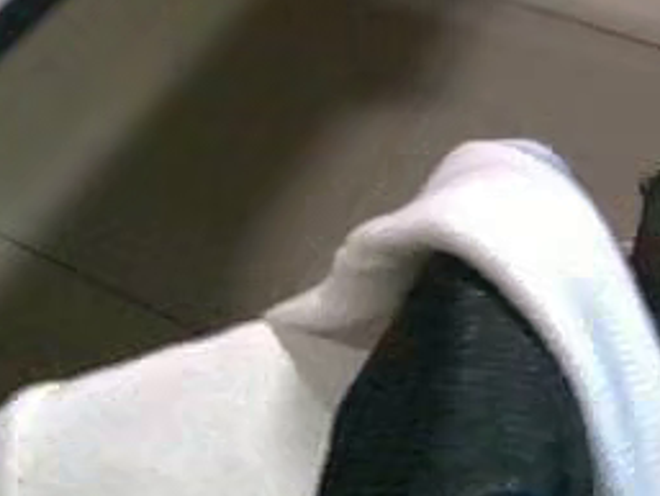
the spot at pixel (643, 456) range from camera (inches) ... 2.5
straight-line distance the spot at pixel (191, 461) to the white cloth at (563, 296) (inches) ... 3.1
the white cloth at (563, 296) camera depth (inches) ... 2.6
depth of the spot at pixel (448, 206) (inches) ... 2.9
the spot at pixel (651, 371) camera distance (inches) ... 2.6
